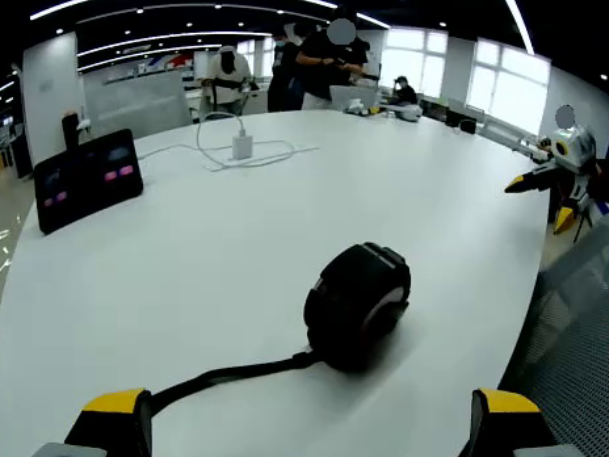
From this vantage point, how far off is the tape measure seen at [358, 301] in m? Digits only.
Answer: 0.168
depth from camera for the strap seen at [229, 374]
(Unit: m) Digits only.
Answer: 0.183
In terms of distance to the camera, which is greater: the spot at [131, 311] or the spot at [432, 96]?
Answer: spot at [432, 96]
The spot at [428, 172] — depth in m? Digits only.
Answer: 0.642
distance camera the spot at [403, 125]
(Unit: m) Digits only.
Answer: 1.301
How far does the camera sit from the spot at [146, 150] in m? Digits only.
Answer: 0.752
